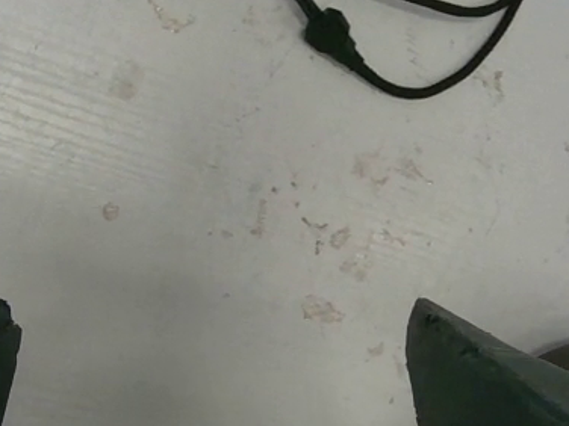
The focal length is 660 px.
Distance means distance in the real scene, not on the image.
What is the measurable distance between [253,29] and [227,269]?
9.7 cm

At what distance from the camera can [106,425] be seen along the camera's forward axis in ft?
0.817

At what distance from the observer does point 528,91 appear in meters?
0.328

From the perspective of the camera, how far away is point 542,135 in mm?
333

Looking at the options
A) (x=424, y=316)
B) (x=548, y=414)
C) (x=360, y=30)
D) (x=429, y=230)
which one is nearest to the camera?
(x=548, y=414)

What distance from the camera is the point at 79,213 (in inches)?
9.45

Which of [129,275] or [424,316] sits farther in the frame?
[129,275]

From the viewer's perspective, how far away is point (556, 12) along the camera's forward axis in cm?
33.2

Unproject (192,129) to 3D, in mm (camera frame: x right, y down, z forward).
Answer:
(-37, -33, 257)

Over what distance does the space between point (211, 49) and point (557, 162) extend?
187mm

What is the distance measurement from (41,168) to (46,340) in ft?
0.211

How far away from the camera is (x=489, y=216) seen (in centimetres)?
32.3

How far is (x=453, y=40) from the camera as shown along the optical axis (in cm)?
30.7

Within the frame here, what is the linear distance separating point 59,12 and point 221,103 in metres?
0.069

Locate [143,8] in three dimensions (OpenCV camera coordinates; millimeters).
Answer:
(-54, -77, 246)

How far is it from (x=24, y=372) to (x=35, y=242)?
0.161ft

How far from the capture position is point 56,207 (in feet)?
0.775

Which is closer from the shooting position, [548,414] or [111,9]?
[548,414]

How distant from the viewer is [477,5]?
311mm

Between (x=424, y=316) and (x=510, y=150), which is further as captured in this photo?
(x=510, y=150)

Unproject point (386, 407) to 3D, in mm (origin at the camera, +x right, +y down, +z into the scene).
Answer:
(47, 90, 305)

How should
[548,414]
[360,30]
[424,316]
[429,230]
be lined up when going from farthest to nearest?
[429,230], [360,30], [424,316], [548,414]

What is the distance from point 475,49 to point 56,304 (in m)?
0.218
